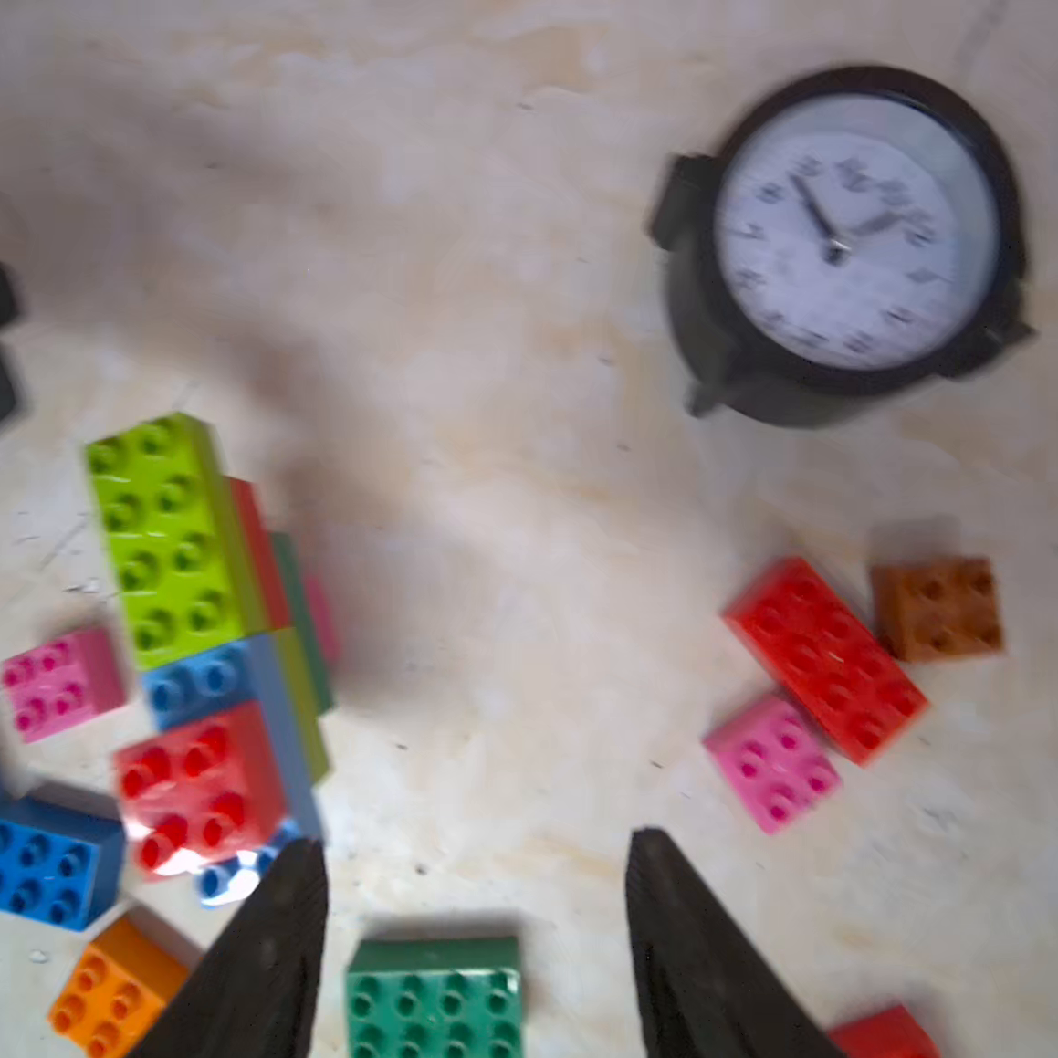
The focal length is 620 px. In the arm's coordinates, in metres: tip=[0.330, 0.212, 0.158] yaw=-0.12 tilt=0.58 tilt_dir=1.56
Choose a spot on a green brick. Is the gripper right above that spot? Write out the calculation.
Green brick: at (434, 1000)
Where the gripper would land: (499, 724)
Offset right in the picture ≈ -0.024 m
Offset up in the picture ≈ -0.087 m
Picture right, in the arm's axes = (cos(yaw), sin(yaw)) = (cos(-0.12), sin(-0.12)) = (0.993, -0.120)
Picture up, in the arm's axes = (-sin(yaw), cos(yaw)) = (0.120, 0.993)
Move = offset right * picture right + offset up * picture up = -0.024 * (0.993, -0.120) + (-0.087) * (0.120, 0.993) = (-0.034, -0.084) m
Target = tip + move = (0.330, 0.212) + (-0.034, -0.084) = (0.296, 0.128) m
Distance to move = sqrt((-0.034)^2 + (-0.084)^2) = 0.091 m
Lined up (within 0.02 m)? 0.091 >= 0.02, so no
